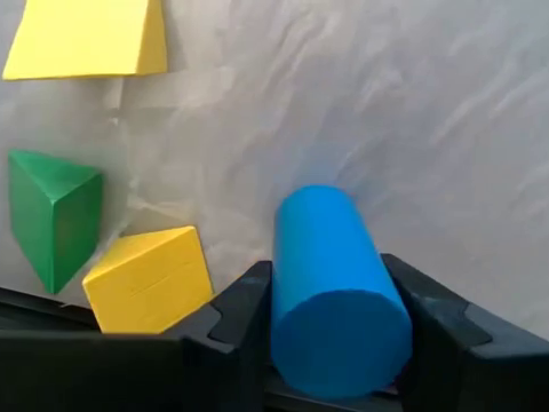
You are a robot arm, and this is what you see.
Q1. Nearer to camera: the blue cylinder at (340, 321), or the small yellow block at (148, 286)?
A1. the blue cylinder

